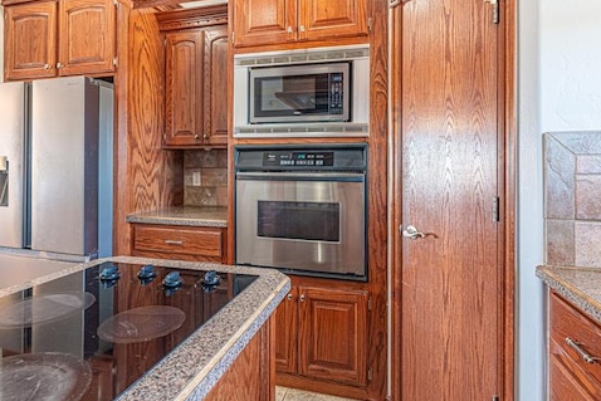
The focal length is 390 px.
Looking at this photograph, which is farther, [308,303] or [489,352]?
[308,303]

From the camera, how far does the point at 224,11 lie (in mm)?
2523

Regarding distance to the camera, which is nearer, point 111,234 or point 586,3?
point 586,3

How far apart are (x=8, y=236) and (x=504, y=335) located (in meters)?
2.83

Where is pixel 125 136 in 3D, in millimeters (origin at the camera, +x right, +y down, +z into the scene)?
(-1114, -407, 2394)

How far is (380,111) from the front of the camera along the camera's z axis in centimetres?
208

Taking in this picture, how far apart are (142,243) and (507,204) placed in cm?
197

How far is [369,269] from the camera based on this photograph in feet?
6.97

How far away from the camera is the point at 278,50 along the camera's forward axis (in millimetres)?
2203

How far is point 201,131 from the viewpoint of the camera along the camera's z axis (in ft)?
8.72

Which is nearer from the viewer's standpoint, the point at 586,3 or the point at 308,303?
the point at 586,3

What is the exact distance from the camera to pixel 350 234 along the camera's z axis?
2.14 m

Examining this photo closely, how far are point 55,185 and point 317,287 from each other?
1724 millimetres

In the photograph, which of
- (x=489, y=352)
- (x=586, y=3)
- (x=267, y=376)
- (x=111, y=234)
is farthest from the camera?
(x=111, y=234)

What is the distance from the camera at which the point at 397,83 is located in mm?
1989

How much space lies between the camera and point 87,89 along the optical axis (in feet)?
7.49

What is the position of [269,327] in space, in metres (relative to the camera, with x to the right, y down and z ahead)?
(-0.09, 0.35, 1.11)

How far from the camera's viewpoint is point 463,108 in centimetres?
167

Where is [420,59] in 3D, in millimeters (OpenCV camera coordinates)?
(554, -661, 1863)

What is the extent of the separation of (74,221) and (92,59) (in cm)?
106

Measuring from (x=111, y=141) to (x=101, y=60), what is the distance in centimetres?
53

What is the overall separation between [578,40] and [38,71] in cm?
300

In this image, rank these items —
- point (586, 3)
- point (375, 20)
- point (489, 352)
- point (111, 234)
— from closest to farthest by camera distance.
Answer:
1. point (586, 3)
2. point (489, 352)
3. point (375, 20)
4. point (111, 234)
